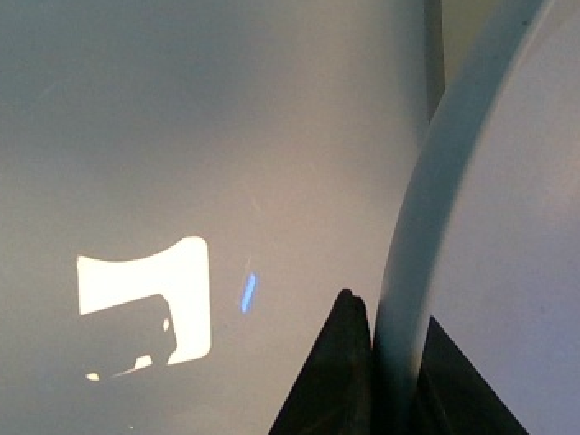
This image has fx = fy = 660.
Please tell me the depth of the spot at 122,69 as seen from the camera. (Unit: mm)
351 millimetres
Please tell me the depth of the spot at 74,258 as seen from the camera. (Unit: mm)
350 millimetres
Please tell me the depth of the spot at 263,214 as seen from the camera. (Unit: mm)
398 millimetres
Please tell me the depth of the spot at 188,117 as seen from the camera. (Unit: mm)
371 millimetres
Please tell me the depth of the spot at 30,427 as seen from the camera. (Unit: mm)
349 millimetres
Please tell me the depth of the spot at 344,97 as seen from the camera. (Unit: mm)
415 millimetres
